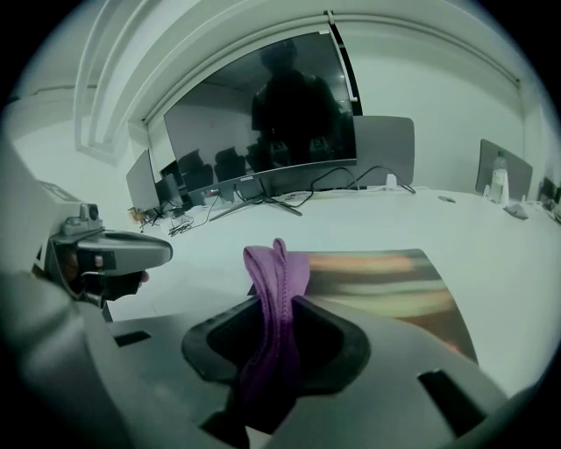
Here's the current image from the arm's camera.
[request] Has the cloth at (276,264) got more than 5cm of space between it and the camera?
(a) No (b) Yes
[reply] (b) Yes
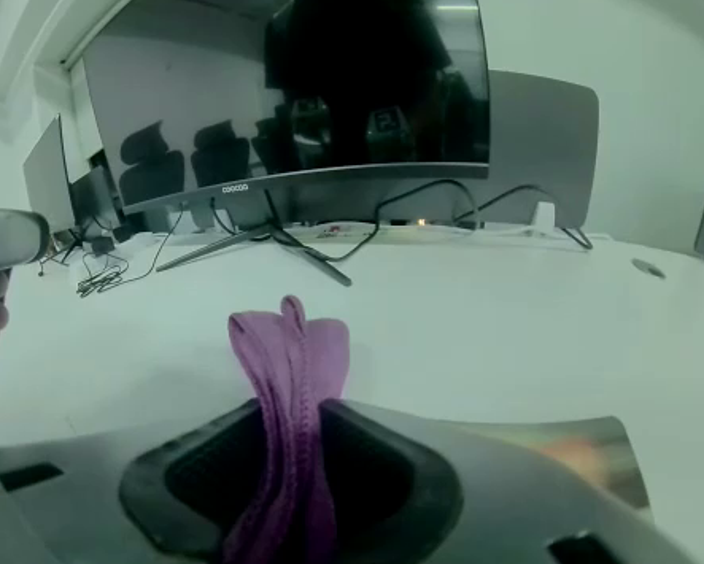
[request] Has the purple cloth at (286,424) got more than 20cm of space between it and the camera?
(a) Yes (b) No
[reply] (b) No
